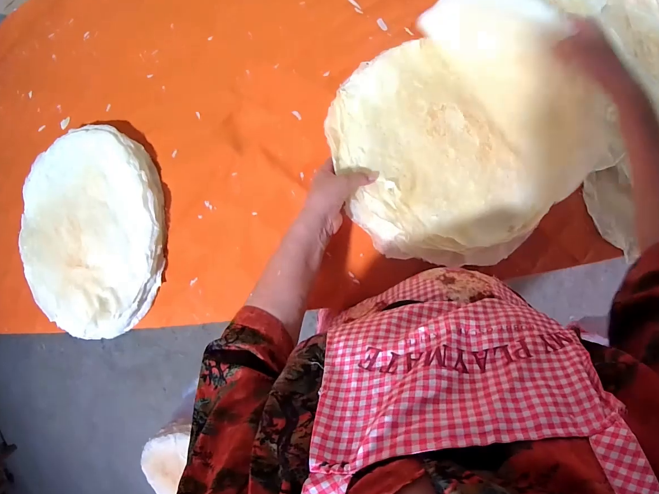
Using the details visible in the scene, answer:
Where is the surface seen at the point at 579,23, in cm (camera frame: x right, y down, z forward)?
(28.9, -28.7, 27.2)

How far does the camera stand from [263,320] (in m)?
0.377

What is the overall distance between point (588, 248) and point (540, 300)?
88.0 cm

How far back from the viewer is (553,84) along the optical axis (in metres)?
0.332

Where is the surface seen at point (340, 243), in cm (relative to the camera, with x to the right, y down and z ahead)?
(1.8, -0.5, 54.8)

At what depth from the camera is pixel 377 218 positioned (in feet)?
1.728

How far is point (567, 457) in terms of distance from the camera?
0.131 meters

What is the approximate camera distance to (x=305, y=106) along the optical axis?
0.543 meters

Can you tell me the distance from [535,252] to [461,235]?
0.589ft

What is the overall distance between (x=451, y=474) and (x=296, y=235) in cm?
33.0

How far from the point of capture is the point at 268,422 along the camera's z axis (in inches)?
9.10

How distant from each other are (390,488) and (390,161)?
1.499 ft

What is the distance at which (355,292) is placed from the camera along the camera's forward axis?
1.795 ft

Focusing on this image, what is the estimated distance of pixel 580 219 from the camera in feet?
1.822

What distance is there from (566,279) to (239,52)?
1594 mm

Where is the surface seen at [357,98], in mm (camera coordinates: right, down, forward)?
(37, -239, 520)

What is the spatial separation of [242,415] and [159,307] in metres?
0.340

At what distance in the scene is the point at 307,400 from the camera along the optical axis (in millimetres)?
262
